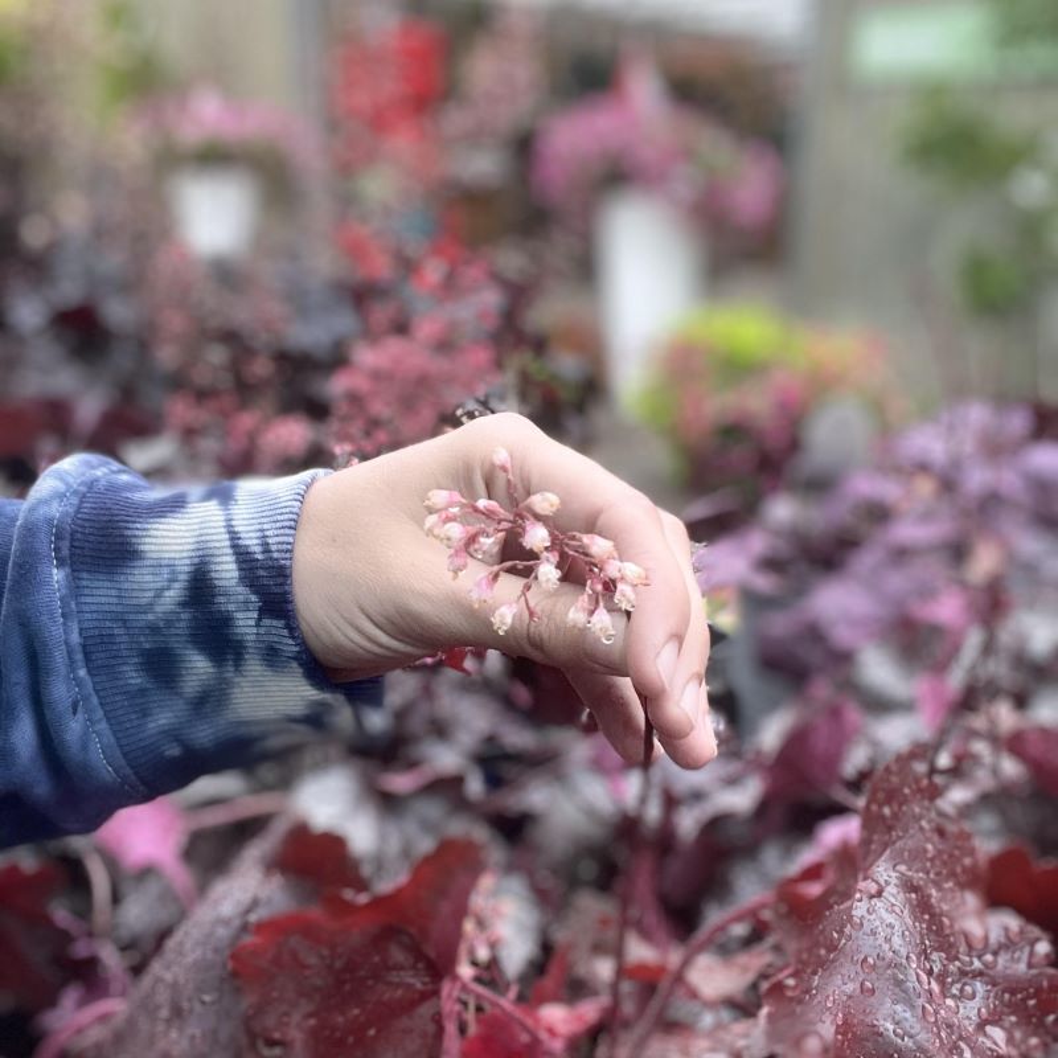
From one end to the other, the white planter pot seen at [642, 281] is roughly 38 cm.
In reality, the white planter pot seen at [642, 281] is 19 cm wide.
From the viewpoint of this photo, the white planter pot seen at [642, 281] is 317 cm away.
